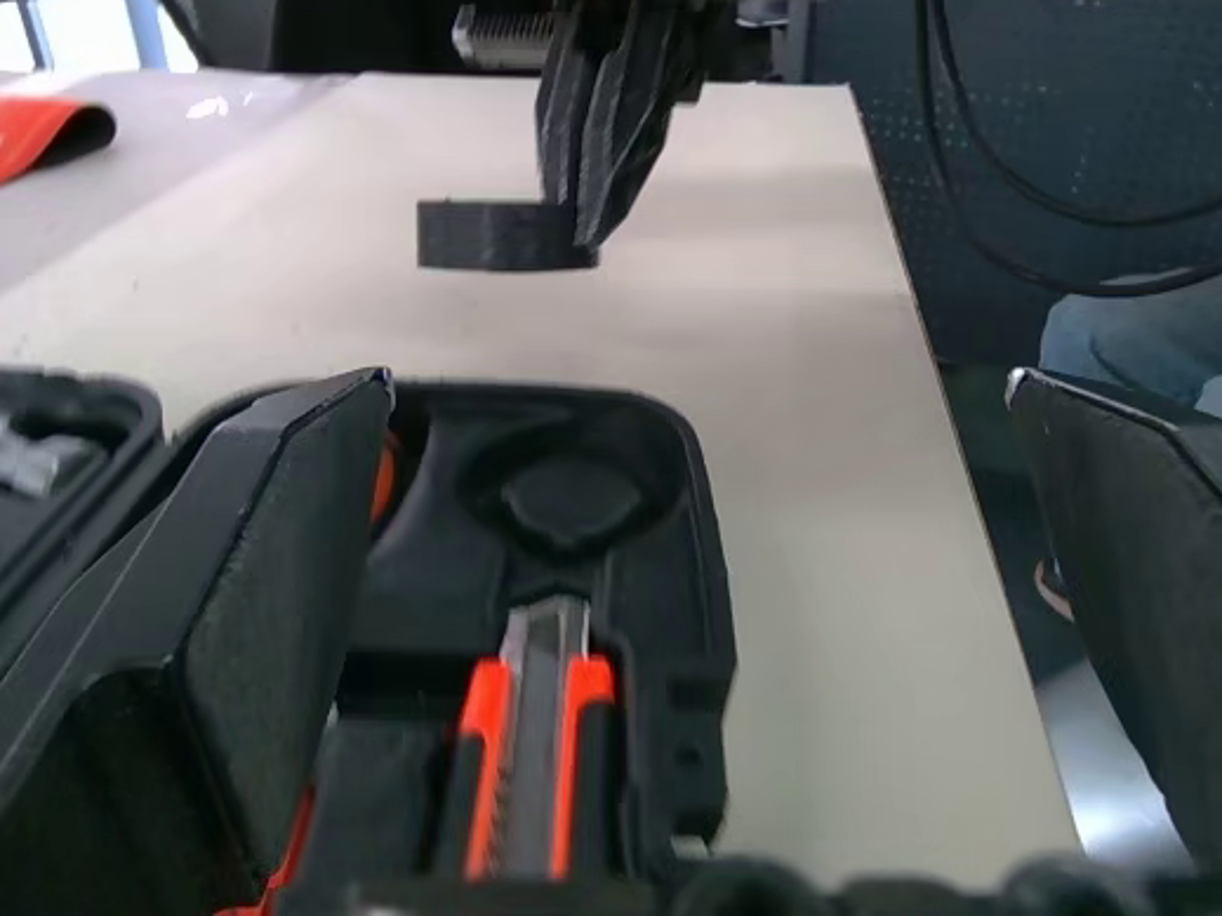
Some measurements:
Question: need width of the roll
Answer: 1.9 cm.

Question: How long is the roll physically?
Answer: 4.5 cm.

